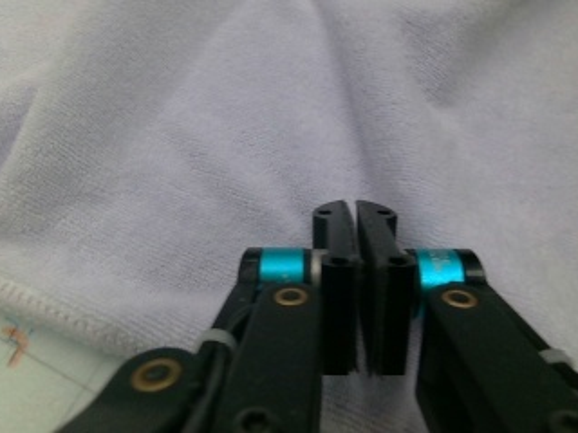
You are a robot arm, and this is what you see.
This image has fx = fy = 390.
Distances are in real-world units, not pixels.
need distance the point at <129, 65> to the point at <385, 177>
92 mm.
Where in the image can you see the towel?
<201, 116>
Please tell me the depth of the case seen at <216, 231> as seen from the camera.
No case visible.
